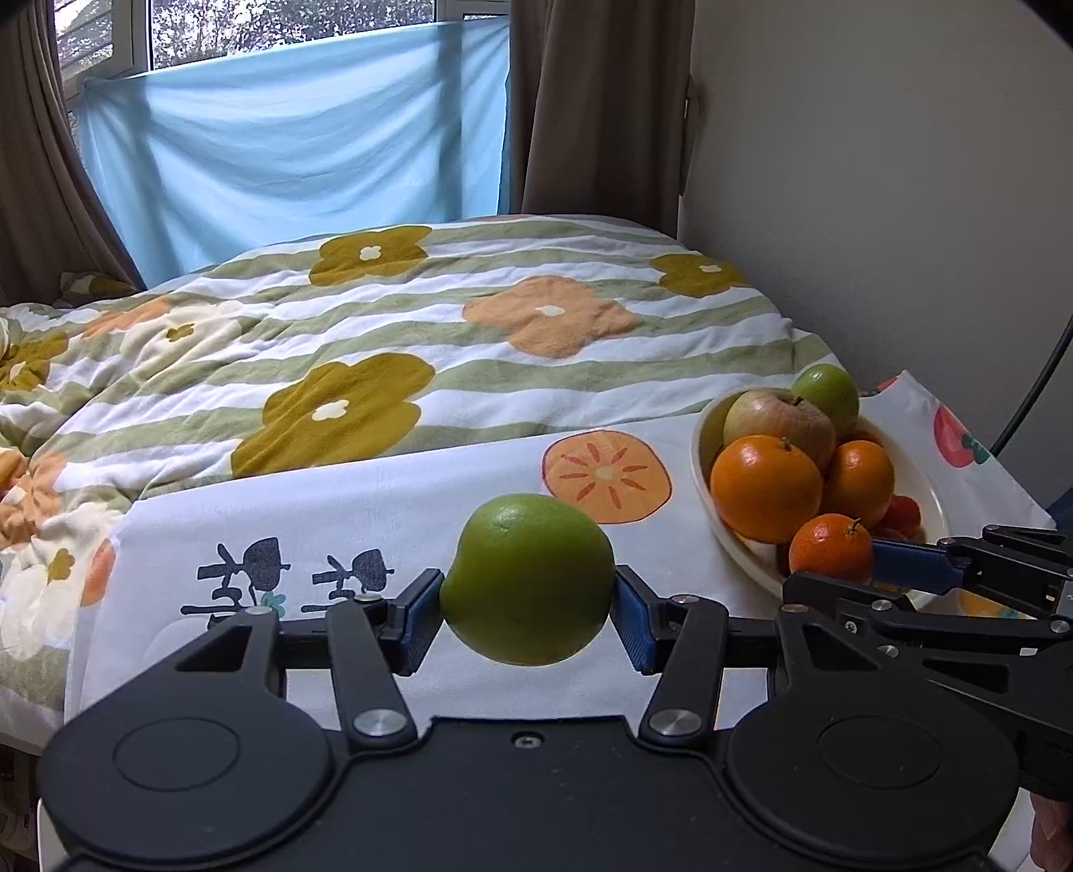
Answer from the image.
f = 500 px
Operator: Would a person facing the camera see the green apple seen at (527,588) to the left of the large orange seen at (765,485)?
Robot: no
Operator: Suppose the image is rotated so its right edge becomes the top edge. Would the large orange seen at (765,485) be above or below the green apple?
Robot: above
Operator: If arms enter from the left and right edges of the photo and the nearer arm always does the grasp, should the left arm take the bowl seen at (750,555)?
Robot: no
